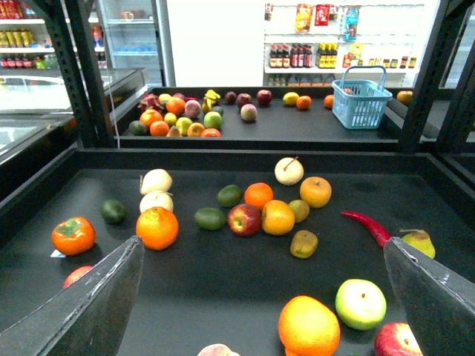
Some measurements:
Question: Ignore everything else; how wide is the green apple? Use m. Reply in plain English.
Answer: The green apple measures 0.088 meters across.

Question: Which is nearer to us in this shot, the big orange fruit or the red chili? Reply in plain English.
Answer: The nearer to the camera, of the big orange fruit and the red chili, is the big orange fruit.

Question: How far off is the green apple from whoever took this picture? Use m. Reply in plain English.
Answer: From the look of it, the green apple is 0.512 meters from the camera.

